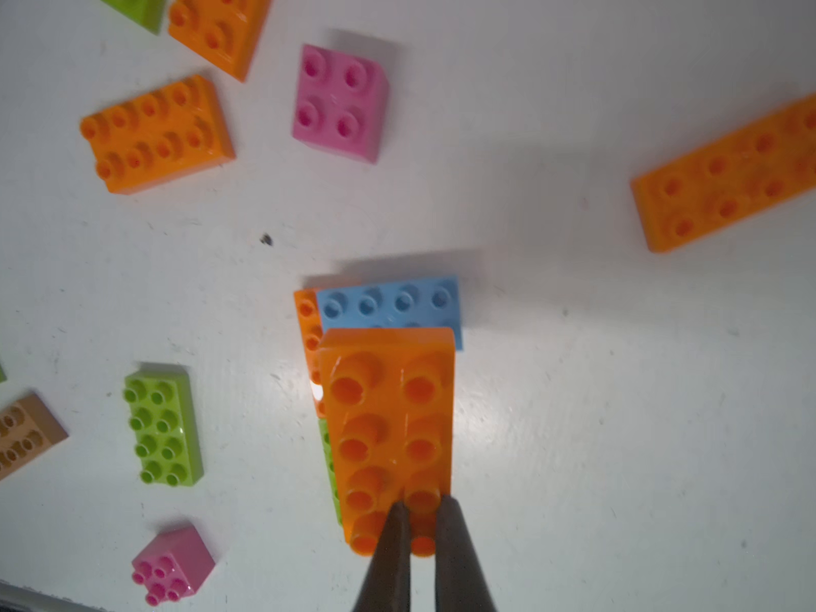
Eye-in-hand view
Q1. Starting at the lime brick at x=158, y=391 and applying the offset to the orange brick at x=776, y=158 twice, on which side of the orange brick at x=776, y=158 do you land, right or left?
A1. Right

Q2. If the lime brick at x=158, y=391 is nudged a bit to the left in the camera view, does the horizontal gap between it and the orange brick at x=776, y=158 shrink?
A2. No

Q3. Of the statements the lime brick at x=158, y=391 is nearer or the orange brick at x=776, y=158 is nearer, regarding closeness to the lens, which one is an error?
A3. The lime brick is nearer

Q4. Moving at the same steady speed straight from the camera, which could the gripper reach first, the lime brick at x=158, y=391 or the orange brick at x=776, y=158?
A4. The orange brick

